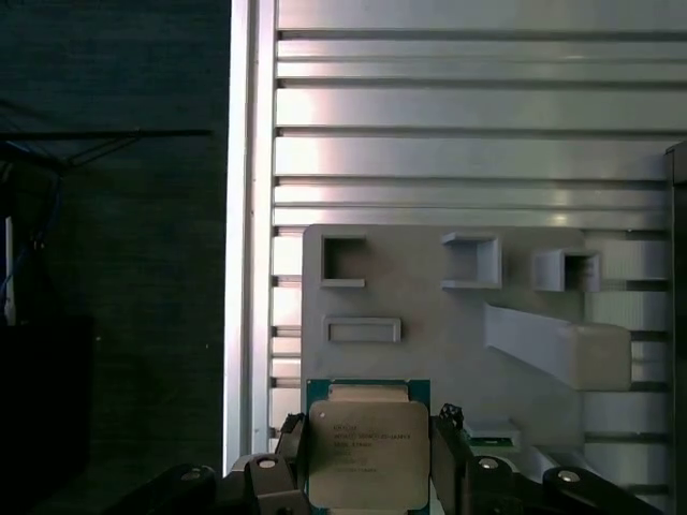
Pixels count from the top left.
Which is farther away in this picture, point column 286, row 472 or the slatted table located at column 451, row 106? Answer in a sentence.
My answer is the slatted table located at column 451, row 106.
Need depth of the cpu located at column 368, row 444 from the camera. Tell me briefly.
About 150 millimetres.
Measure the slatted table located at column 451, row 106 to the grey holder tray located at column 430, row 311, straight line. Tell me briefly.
roughly 164 millimetres
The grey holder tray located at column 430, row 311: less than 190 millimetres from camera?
Nope.
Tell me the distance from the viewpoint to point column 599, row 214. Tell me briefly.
333 millimetres.
